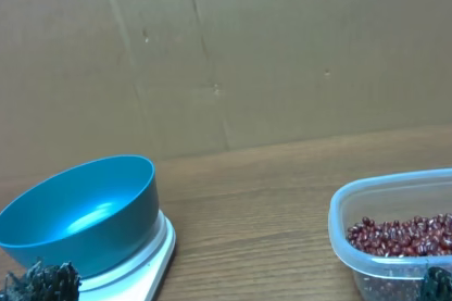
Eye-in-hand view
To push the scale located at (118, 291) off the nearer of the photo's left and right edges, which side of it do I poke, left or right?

Right.

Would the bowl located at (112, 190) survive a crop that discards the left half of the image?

No.

